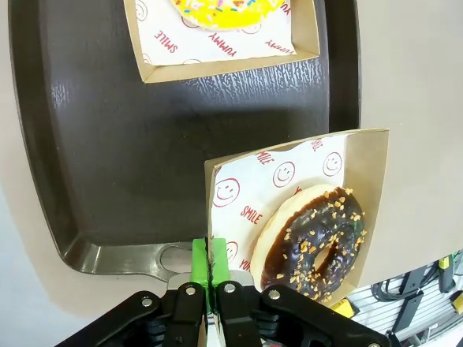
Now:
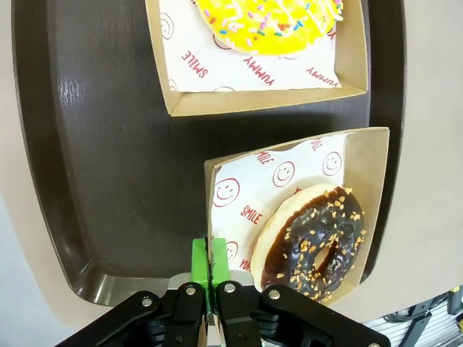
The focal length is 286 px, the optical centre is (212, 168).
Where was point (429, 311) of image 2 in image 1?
[420, 290]
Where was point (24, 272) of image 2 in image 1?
[17, 250]
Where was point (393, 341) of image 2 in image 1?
[387, 322]
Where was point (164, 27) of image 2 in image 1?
[138, 11]
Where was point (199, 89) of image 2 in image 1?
[171, 62]
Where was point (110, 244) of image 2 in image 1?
[97, 212]
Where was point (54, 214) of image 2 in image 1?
[45, 184]
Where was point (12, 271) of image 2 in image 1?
[6, 250]
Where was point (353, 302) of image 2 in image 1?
hidden
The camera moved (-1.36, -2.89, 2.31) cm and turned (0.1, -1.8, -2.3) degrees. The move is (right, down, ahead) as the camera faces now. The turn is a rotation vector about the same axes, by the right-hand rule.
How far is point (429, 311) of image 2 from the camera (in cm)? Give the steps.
Match in image 1: (420, 290)
Lens distortion: too large to triangulate
Depth by eye ≈ 52.4 cm
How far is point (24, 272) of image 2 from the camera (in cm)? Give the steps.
Match in image 1: (17, 250)
Lens distortion: too large to triangulate
Depth by eye ≈ 25.9 cm
